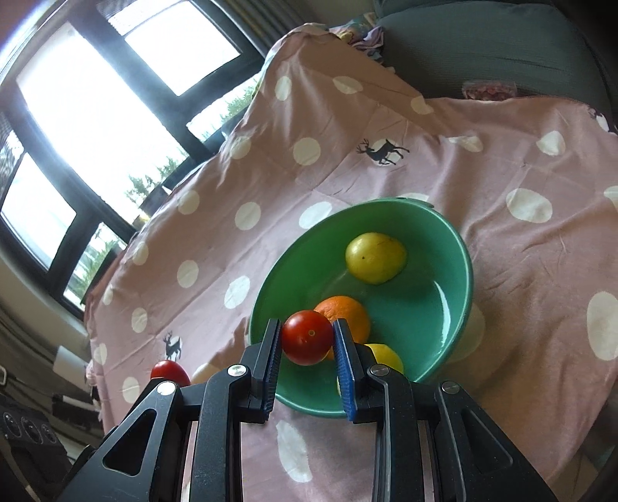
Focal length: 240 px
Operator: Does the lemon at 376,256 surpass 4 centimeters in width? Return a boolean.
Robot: True
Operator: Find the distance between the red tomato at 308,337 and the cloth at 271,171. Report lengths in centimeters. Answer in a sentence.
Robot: It comes to 47.0 centimeters.
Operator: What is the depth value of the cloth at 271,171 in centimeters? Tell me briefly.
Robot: Roughly 50.6 centimeters from the viewpoint.
